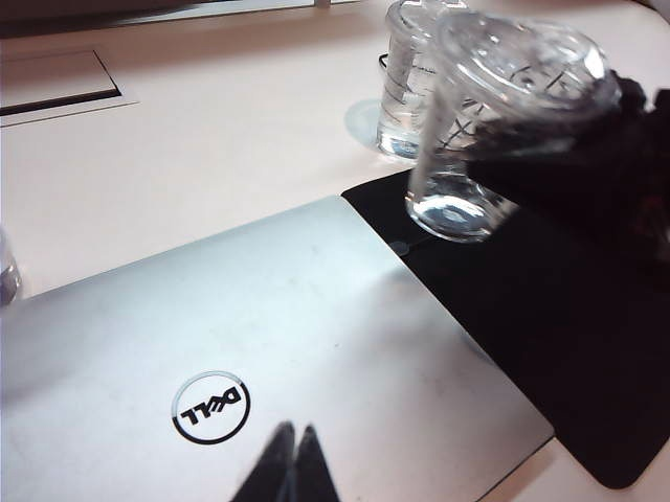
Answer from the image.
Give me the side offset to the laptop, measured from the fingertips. Left 3.8in.
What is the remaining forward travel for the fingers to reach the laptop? 5.2in.
